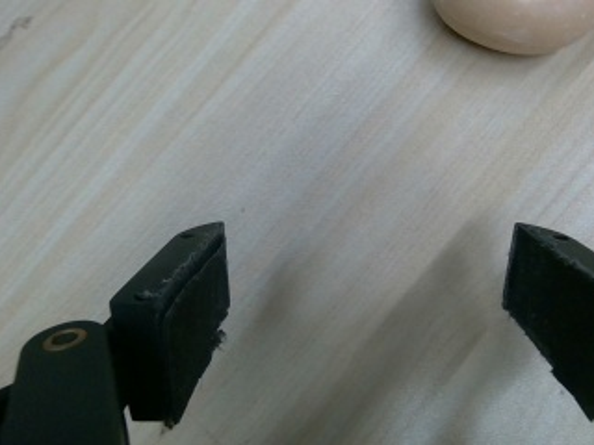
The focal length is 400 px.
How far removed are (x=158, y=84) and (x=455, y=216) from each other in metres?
0.106

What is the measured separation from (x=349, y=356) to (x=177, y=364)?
60 mm

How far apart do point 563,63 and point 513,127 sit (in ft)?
0.085

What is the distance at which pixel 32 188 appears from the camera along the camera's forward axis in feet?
0.468

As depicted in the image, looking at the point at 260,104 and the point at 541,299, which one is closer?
the point at 541,299

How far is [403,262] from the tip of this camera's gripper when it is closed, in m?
0.014

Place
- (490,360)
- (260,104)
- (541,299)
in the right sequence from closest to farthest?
1. (541,299)
2. (490,360)
3. (260,104)

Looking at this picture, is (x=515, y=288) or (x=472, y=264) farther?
(x=472, y=264)

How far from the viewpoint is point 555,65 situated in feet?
0.385

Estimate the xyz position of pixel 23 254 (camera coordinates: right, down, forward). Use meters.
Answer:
(-0.089, 0.011, 0.140)

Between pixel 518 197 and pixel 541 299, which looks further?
pixel 518 197

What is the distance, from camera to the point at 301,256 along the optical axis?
12.3 cm

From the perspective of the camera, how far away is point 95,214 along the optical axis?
13.7 centimetres

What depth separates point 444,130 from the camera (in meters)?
0.121

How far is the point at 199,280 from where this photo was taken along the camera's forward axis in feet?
0.262

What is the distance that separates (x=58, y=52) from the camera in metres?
0.148

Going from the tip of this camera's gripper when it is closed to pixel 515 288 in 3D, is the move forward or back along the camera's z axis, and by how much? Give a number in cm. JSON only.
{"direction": "back", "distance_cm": 2.5}

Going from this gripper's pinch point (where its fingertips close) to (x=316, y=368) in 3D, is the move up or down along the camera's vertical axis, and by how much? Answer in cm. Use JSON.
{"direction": "down", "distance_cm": 3.5}

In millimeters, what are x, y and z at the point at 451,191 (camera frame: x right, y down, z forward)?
(47, -9, 118)

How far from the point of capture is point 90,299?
13.4 cm

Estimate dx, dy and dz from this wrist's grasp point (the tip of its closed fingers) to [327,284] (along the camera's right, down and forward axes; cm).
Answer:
(-1.0, 1.1, 0.9)

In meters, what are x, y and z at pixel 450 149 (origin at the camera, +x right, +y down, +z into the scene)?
(0.047, -0.022, 0.120)

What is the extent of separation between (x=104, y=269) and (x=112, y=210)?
1.9 centimetres

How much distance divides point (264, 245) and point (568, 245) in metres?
0.081

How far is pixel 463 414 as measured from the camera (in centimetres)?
10.9

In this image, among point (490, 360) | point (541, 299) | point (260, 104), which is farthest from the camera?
point (260, 104)

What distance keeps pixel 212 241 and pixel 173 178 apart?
0.055 metres
